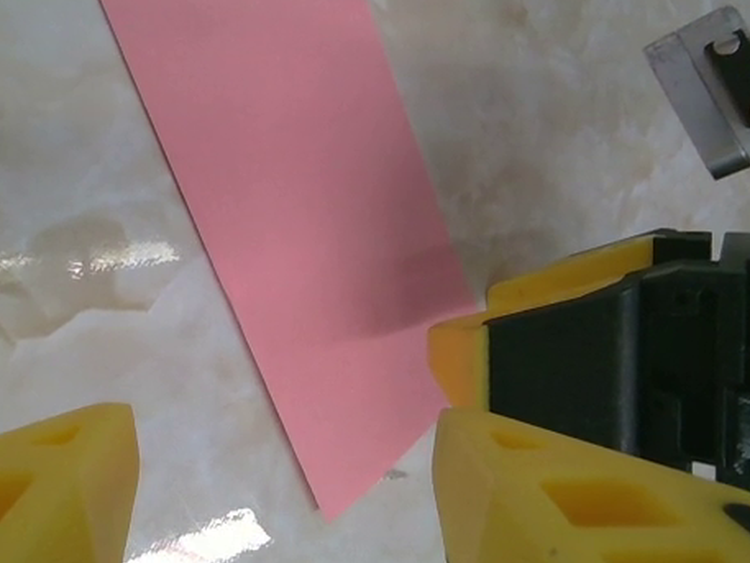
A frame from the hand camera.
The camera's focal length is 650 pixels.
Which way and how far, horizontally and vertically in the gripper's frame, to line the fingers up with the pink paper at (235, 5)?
16 mm left, 39 mm up
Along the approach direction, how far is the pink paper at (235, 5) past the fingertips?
approx. 132 mm
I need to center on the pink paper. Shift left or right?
left
